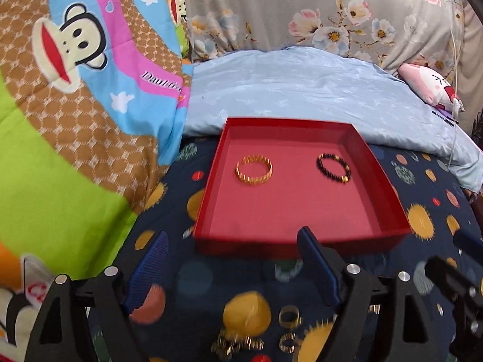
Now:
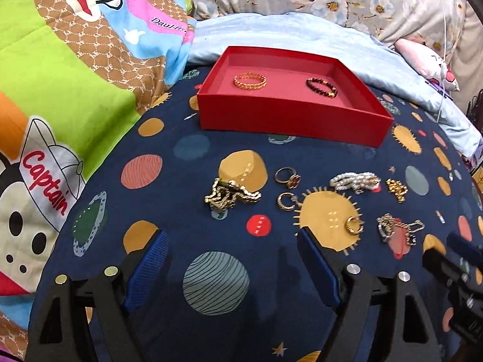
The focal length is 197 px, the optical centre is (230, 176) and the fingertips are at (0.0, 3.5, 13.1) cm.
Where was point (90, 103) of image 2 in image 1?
[79, 225]
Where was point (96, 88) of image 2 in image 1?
[82, 200]
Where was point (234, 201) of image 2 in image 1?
[238, 351]
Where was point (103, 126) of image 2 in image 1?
[99, 246]
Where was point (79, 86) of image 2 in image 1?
[62, 200]
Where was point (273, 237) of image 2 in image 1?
out of view
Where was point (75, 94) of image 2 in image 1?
[61, 213]
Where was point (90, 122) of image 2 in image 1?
[84, 246]
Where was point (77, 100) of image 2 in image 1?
[64, 224]
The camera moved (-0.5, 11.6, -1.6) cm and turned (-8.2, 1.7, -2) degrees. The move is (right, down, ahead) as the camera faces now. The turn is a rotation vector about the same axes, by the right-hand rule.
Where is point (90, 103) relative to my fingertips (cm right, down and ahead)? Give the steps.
Match in image 1: (79, 225)
Lens distortion: too large to triangulate
Depth: about 18.6 cm
Right of the camera: about -17.5 cm
Down from the camera: about -9.0 cm
From the fingertips = (right, down, depth) - fingertips = (-17.5, -9.0, 18.6) - (0.0, 3.5, 13.1) = (-17.5, -12.5, 5.5) cm
If I closed now, would that point be between the fingertips? no
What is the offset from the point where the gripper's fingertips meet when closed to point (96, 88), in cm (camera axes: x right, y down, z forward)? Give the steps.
Match in image 1: (82, 200)
Lens distortion: too large to triangulate
Depth: about 20.2 cm
Right of the camera: about -18.4 cm
Down from the camera: about -12.1 cm
From the fingertips = (right, down, depth) - fingertips = (-18.4, -12.1, 20.2) - (0.0, 3.5, 13.1) = (-18.4, -15.6, 7.1) cm
If I closed now, would that point be between the fingertips? no
